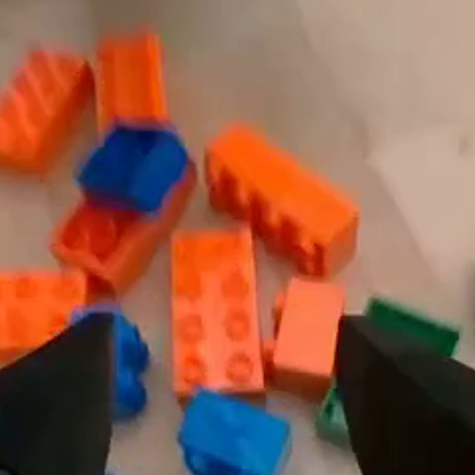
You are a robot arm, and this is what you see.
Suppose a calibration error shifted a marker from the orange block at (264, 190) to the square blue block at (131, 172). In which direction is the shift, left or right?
left
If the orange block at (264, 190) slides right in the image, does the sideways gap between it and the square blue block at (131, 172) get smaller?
no
